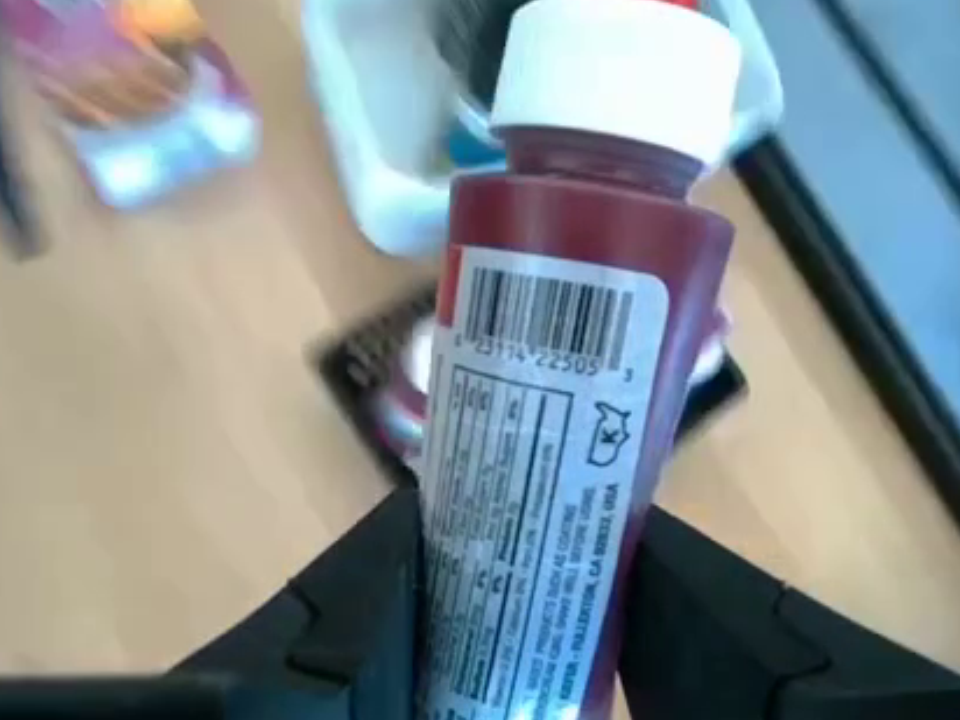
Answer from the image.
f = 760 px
Distance of the bottle at (586, 259) from the lens? Round it.
Answer: 0.08 m
